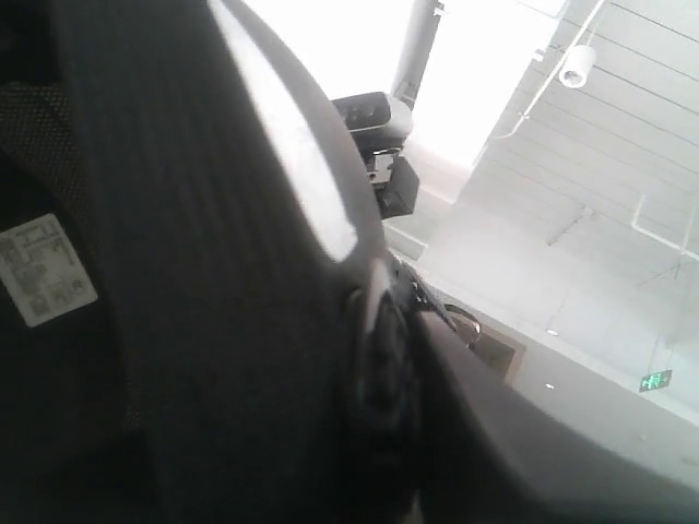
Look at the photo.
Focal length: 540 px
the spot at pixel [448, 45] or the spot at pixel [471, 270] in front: The spot at pixel [448, 45]
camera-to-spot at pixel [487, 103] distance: 300cm
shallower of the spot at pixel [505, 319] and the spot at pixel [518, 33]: The spot at pixel [518, 33]
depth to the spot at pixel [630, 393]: 514cm
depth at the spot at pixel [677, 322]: 531cm
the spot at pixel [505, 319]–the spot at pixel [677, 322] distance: 178cm
